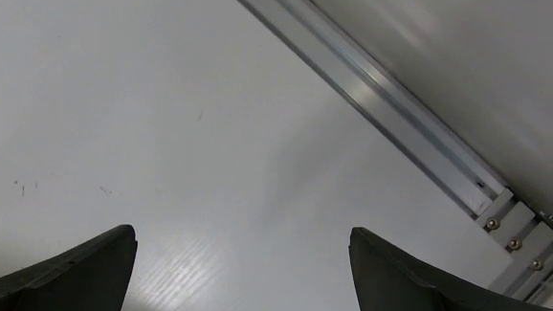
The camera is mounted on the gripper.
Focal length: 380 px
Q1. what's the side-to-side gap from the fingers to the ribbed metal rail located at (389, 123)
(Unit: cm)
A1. 13.9 to the right

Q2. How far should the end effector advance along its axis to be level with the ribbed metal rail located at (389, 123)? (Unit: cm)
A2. 20.9

